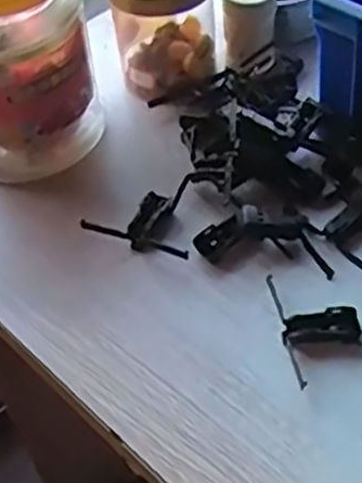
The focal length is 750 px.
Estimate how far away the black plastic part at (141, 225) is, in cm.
55.1
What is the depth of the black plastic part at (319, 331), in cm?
47.2
